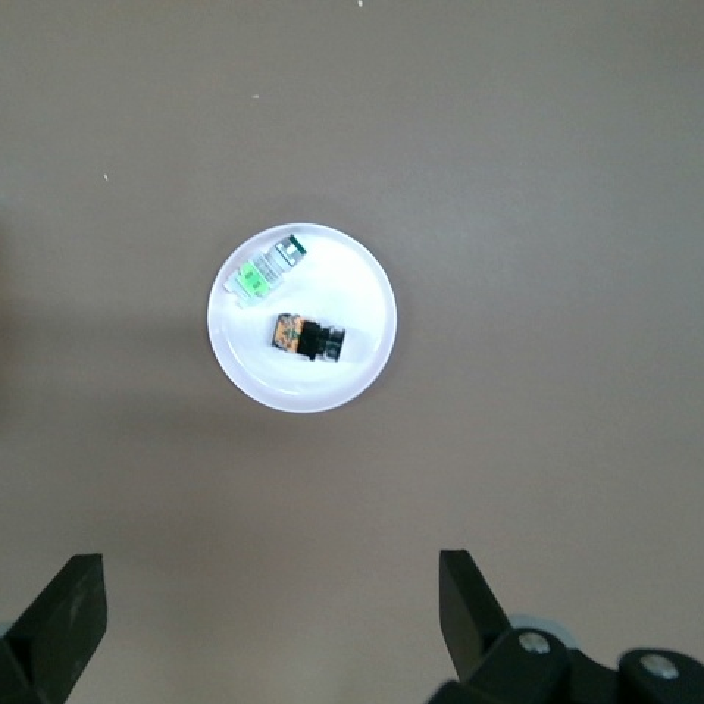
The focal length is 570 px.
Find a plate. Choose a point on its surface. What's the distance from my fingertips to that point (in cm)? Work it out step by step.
Where the fingertips would meet: pixel (271, 562), depth ≈ 16.4 cm
Plate: pixel (340, 287), depth ≈ 56.3 cm
Forward = object depth - fingertip depth = 56.3 - 16.4 = 39.9 cm
Right of the fingertips ≈ 4.1 cm
Down from the fingertips ≈ -12.7 cm
Distance = √(forward² + right² + down²) = √(39.9² + 4.1² + (-12.7)²) = 42.1 cm
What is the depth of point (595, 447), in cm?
57.8
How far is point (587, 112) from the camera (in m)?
0.533
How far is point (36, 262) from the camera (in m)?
0.578
